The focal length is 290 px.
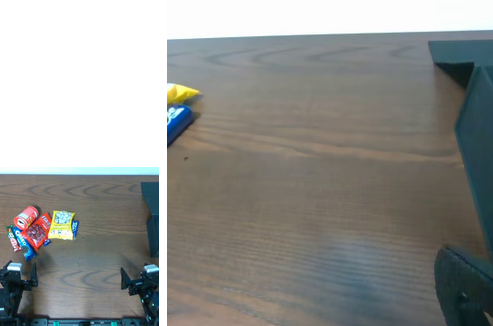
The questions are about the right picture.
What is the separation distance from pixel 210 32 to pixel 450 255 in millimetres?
667

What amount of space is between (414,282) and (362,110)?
226 mm

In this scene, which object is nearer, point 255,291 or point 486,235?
point 255,291

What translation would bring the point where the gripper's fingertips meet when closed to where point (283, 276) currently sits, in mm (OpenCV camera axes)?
(-24, 57, 139)

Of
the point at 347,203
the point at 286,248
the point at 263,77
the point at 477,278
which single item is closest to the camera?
the point at 477,278

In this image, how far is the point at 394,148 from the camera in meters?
0.339

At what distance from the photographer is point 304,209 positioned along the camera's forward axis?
0.917ft

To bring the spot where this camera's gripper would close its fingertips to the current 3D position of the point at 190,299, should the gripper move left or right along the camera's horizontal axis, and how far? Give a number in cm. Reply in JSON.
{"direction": "left", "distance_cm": 9.6}

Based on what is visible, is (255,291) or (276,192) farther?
(276,192)

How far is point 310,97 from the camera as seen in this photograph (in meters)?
0.418

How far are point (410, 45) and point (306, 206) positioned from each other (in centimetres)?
37.6

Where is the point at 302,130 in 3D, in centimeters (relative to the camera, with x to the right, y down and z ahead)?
(-3.5, -4.1, 36.6)

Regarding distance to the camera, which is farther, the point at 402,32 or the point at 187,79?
the point at 402,32

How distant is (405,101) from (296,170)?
183 millimetres

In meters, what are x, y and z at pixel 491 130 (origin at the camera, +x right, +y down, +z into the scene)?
(0.132, -0.027, 0.262)

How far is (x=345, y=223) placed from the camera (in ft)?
0.884

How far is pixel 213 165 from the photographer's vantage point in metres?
0.322

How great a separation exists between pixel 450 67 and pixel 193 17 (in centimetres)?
51.1

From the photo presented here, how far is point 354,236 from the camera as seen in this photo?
0.852ft

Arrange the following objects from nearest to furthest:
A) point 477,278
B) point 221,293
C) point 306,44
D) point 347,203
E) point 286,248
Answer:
point 477,278 < point 221,293 < point 286,248 < point 347,203 < point 306,44

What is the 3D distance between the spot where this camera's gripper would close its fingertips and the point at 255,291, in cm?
15.2

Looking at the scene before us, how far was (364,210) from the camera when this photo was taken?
0.279 metres

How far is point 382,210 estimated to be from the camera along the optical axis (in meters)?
0.280

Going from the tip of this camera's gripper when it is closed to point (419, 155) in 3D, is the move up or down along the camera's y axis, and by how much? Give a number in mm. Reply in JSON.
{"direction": "up", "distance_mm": 43}

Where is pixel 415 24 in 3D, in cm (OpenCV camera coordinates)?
(15.3, -25.2, 55.8)

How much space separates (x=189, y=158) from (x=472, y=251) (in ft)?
0.983

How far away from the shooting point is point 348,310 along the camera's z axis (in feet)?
0.709
